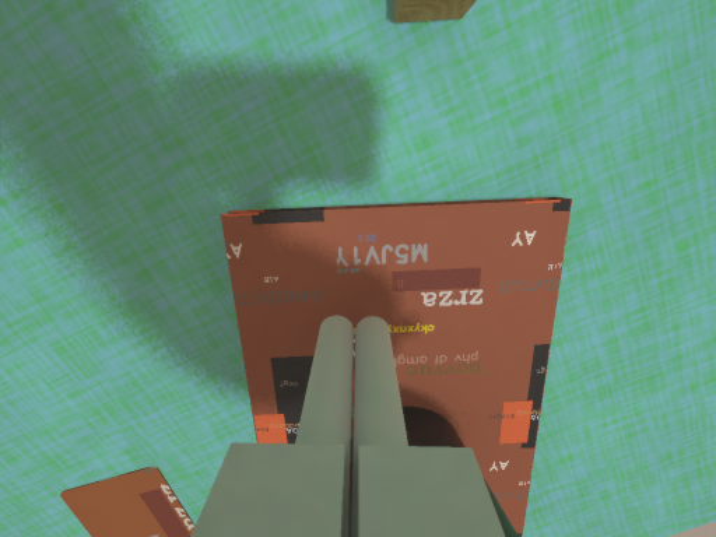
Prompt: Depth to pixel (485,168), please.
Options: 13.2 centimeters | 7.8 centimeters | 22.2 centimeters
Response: 13.2 centimeters

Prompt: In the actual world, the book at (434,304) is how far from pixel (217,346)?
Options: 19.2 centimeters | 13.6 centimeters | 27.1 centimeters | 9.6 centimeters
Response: 9.6 centimeters

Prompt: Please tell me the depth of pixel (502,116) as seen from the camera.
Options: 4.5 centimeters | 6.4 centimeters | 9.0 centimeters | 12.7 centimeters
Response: 12.7 centimeters

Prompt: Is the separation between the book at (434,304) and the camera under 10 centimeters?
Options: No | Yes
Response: No

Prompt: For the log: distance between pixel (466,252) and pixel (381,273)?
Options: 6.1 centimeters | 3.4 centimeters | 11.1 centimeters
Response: 3.4 centimeters

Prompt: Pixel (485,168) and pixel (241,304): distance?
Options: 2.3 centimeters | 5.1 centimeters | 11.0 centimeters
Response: 11.0 centimeters

